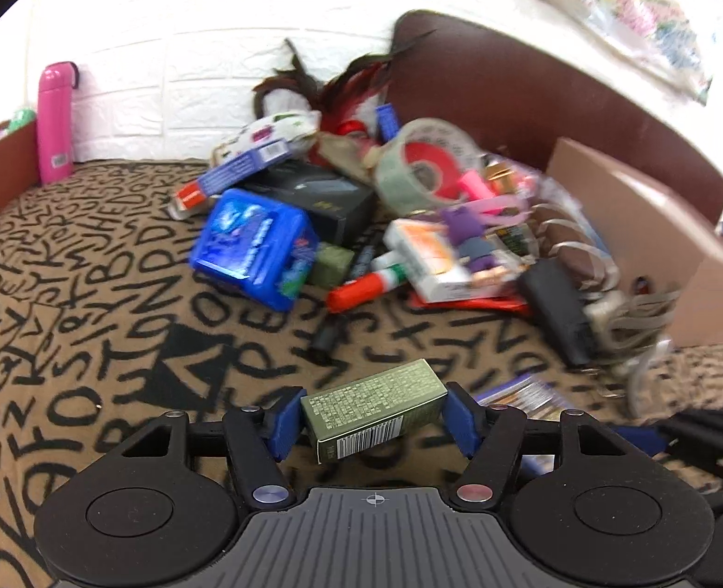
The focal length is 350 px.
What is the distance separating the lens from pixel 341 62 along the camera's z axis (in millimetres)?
387

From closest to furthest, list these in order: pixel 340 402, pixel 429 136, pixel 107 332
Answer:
1. pixel 340 402
2. pixel 107 332
3. pixel 429 136

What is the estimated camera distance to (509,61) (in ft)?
1.21

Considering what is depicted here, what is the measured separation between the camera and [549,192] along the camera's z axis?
387 millimetres

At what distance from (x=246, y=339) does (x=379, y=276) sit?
93 mm

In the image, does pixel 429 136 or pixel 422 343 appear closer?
pixel 422 343

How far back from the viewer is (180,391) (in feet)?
0.51

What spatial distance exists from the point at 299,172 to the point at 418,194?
0.351 feet

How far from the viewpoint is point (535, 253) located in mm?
270

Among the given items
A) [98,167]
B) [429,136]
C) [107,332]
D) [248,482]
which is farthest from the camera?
[98,167]

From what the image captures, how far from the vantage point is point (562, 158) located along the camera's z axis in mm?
359

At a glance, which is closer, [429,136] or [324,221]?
[324,221]

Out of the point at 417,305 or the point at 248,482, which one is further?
the point at 417,305

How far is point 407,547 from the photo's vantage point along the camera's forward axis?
0.148ft

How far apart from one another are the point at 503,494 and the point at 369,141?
1.411 feet

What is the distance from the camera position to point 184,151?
0.44 meters

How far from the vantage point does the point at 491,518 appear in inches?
1.98

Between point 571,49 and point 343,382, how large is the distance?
0.57 m

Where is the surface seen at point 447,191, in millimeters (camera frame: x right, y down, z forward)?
(77, -93, 296)

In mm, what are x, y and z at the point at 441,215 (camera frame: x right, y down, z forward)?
(60, -60, 254)

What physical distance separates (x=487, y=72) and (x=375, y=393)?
18.00 inches

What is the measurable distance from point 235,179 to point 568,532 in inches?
10.70

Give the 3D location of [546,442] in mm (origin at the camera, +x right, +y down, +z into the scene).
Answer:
(53, 42, 82)
